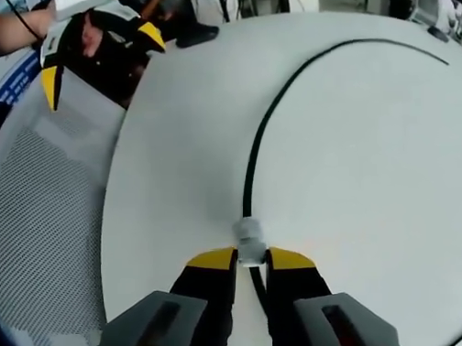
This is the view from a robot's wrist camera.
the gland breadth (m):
0.016
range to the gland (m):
0.109
